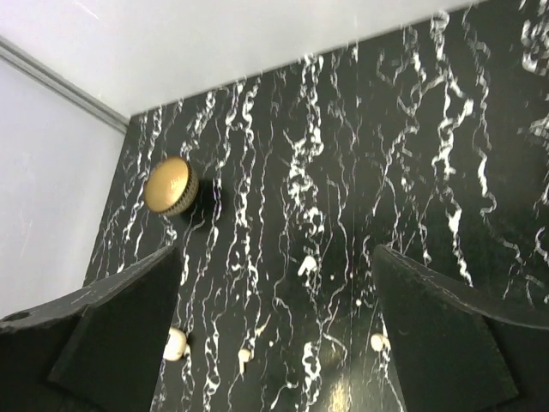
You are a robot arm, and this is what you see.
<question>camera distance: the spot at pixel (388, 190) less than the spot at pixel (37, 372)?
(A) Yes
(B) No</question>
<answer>B</answer>
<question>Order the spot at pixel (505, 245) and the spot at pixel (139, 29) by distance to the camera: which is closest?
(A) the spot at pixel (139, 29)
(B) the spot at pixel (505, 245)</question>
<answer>B</answer>
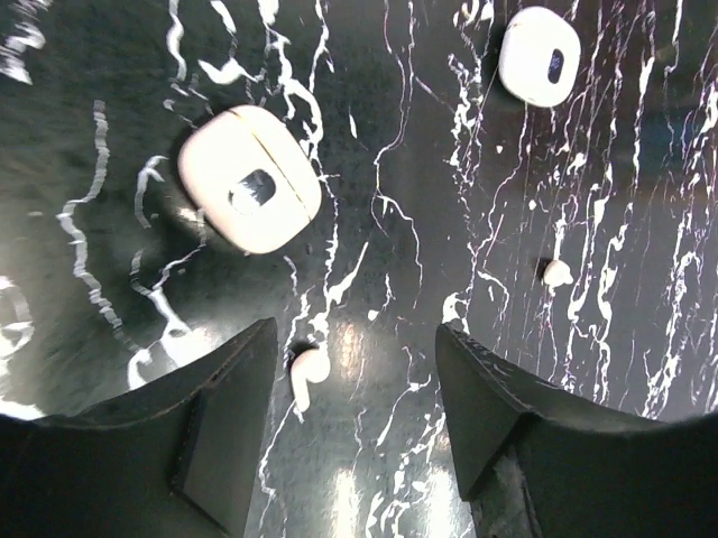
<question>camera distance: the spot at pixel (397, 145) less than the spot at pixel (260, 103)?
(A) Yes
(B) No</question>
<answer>B</answer>
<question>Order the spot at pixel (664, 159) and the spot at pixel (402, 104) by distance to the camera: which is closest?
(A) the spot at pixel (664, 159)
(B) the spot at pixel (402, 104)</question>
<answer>B</answer>
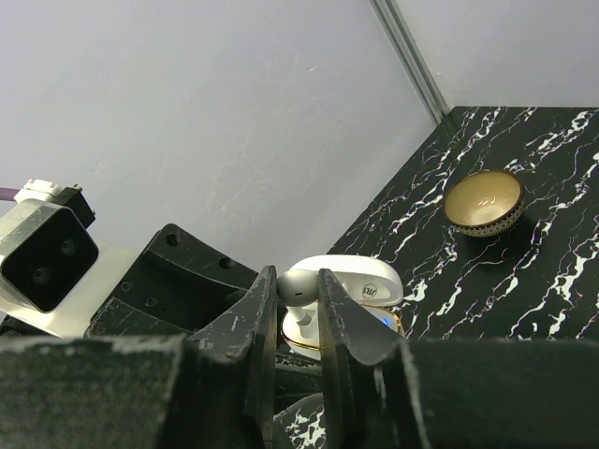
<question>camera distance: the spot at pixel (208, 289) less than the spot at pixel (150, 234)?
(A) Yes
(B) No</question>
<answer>A</answer>
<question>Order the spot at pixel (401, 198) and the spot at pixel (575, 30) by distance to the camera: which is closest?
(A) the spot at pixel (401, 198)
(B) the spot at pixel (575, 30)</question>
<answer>B</answer>
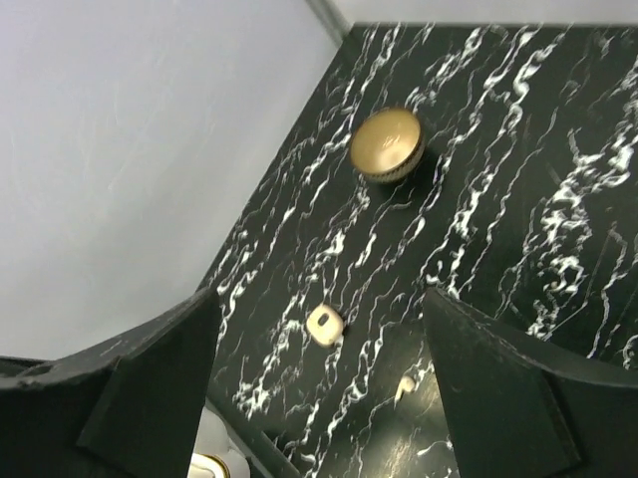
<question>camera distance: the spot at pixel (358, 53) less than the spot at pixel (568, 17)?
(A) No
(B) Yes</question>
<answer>A</answer>
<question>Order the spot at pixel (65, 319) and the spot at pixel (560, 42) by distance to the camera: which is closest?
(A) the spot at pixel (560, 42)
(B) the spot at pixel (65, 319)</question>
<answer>A</answer>
